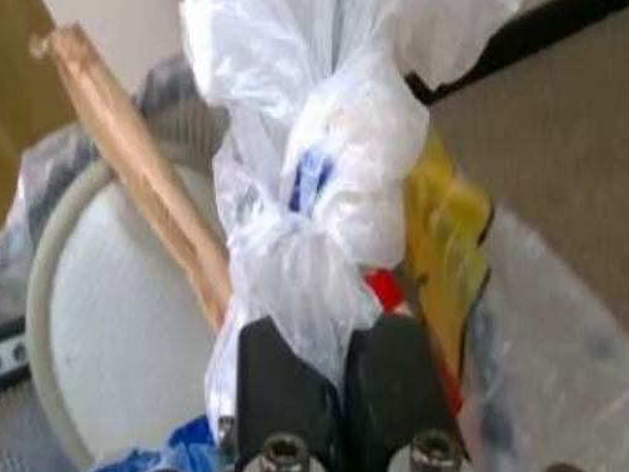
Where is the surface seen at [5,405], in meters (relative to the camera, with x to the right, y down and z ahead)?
(-0.111, 0.045, 0.203)

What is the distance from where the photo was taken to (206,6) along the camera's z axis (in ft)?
0.462

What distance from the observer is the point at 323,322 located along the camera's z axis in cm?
12.6

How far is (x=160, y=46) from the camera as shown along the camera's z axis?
1.032m

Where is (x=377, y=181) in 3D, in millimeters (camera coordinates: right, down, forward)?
(13, -9, 133)

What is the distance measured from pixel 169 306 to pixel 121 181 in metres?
0.031

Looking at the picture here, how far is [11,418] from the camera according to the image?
0.206 meters

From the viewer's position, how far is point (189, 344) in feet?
0.596

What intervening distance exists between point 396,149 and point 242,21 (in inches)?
1.61

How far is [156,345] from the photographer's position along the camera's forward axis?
18.2 centimetres

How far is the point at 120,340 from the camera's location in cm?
18.2

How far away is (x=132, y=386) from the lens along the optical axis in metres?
0.183

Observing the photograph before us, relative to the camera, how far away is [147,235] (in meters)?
0.180

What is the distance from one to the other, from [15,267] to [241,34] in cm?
11.4

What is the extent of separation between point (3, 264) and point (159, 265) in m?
0.066

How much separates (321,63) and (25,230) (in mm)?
120

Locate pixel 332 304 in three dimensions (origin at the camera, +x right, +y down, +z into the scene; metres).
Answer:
(0.003, 0.011, 0.127)
